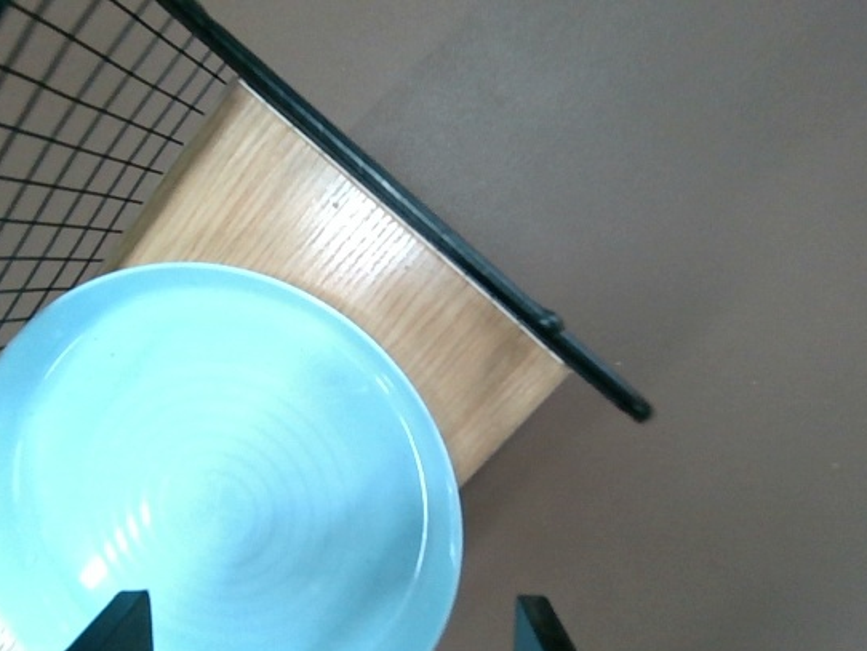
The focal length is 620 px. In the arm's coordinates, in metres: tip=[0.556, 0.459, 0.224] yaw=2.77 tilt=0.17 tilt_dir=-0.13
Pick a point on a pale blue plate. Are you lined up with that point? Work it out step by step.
Pale blue plate: pixel (208, 498)
Spot straight below the gripper: (375, 527)
Error right in the image: about -0.064 m
Error up in the image: about 0.006 m
Image right, in the arm's axes = (cos(yaw), sin(yaw)) = (cos(2.77), sin(2.77)) = (-0.932, 0.363)
Image up, in the arm's axes = (-sin(yaw), cos(yaw)) = (-0.363, -0.932)
Move = error right * image right + error up * image up = -0.064 * (-0.932, 0.363) + 0.006 * (-0.363, -0.932) = (0.057, -0.029) m
New position = tip + move = (0.556, 0.459) + (0.057, -0.029) = (0.613, 0.430) m
Distance to move = sqrt(0.057^2 + (-0.029)^2) = 0.064 m
Lined up (within 0.02 m)? 0.064 >= 0.02, so no
